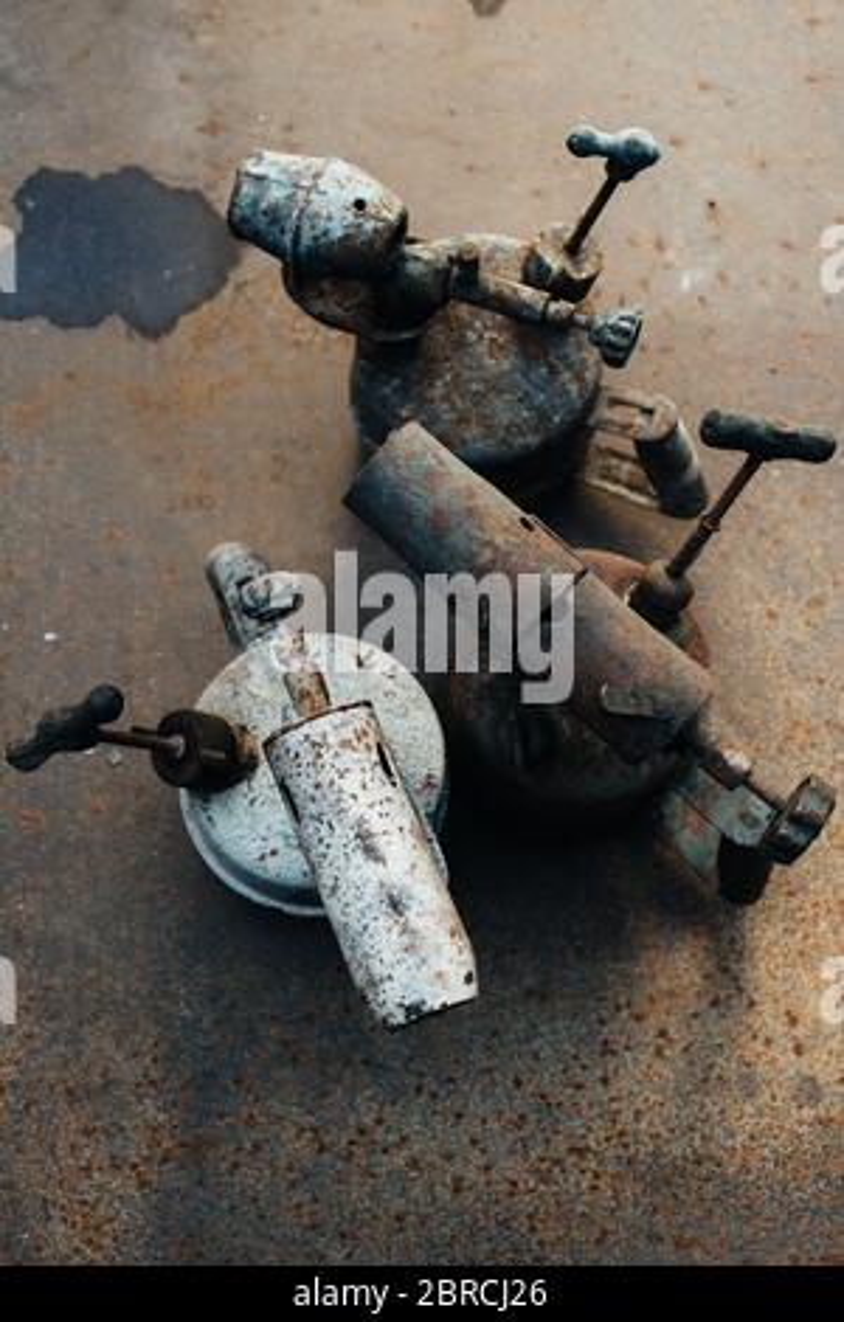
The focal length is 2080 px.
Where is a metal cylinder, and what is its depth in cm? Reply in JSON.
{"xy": [375, 864], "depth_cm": 82.8}
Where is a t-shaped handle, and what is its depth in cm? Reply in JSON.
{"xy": [755, 451], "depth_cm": 90.4}
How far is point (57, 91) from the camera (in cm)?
118.2
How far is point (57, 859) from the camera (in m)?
1.04
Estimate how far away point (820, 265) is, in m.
1.15
